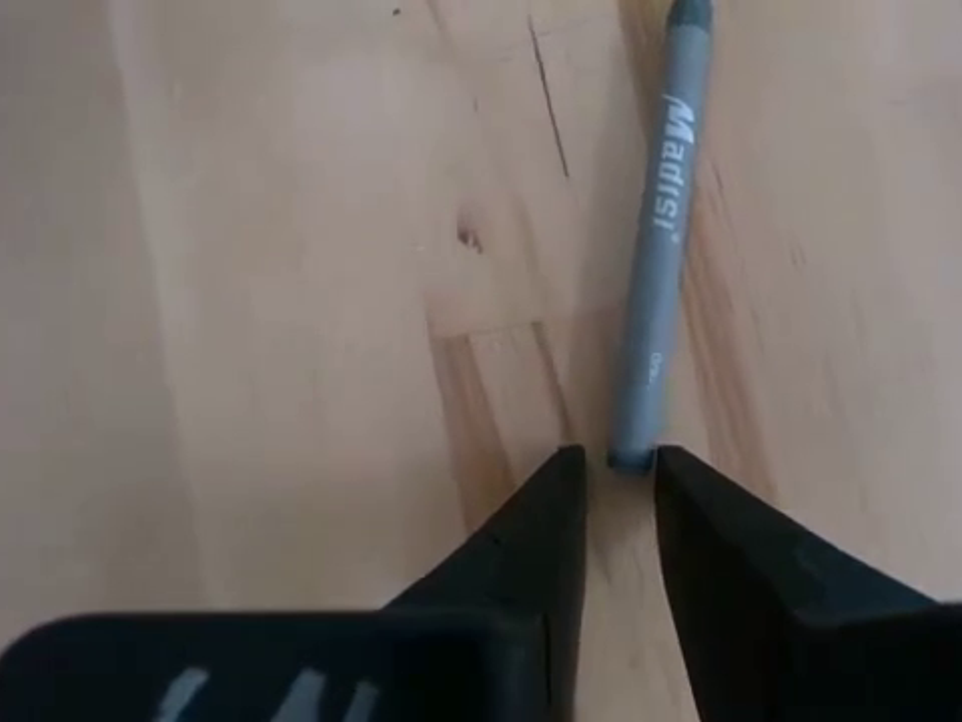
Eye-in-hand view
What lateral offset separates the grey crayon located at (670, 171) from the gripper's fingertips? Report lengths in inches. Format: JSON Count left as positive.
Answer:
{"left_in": -0.3}
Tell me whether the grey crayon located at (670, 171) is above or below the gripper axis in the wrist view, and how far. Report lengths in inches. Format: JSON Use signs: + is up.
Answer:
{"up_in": 1.9}
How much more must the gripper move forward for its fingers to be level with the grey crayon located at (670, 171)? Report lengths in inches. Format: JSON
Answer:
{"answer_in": 0.7}
